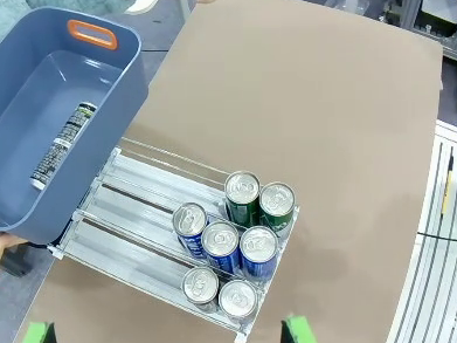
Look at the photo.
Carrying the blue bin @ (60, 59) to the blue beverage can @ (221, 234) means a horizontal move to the right in the frame.
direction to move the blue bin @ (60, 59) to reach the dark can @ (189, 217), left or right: right
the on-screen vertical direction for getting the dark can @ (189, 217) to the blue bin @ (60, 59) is up
